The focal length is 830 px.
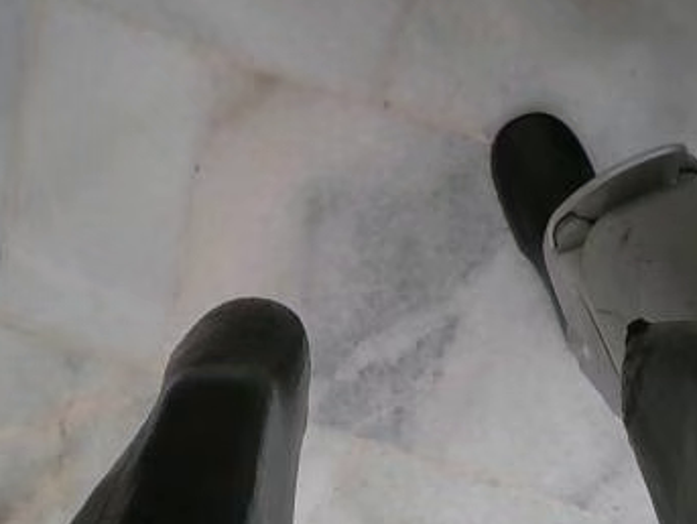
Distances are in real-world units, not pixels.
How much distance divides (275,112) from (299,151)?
0.04 m

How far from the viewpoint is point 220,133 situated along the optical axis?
2.133 feet

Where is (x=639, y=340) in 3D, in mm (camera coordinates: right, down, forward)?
(35, 9, 100)

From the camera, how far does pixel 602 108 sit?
60.7 centimetres

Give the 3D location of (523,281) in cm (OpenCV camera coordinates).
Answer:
(13.5, 1.5, 63.5)

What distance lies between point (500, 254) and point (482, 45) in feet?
0.52

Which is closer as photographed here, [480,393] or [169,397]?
[169,397]

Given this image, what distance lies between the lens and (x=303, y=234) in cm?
65.3

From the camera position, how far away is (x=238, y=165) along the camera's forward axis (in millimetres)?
652

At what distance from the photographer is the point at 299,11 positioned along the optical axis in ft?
2.06

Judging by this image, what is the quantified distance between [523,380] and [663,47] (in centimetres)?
27.0

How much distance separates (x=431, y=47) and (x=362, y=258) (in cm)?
16.8

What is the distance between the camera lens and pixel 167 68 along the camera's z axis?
25.56 inches

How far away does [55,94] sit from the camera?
666 mm

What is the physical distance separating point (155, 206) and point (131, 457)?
613 mm

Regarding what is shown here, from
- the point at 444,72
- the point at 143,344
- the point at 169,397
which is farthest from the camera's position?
the point at 143,344

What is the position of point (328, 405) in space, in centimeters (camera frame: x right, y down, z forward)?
(-1.5, 11.5, 67.2)

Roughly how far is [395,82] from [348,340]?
203 mm

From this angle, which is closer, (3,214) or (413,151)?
(413,151)

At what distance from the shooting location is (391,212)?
64.1 cm

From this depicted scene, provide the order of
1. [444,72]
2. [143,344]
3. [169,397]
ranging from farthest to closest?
[143,344], [444,72], [169,397]

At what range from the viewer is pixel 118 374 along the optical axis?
694mm

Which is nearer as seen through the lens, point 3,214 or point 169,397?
point 169,397
